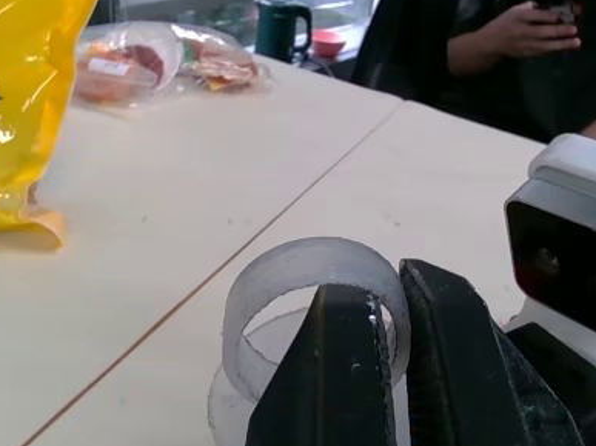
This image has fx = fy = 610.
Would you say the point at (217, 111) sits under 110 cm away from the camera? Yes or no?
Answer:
Yes.
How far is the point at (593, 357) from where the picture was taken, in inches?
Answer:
6.7 in.
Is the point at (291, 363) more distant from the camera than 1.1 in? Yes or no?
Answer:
Yes.
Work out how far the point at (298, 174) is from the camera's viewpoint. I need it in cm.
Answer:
55.5 cm.
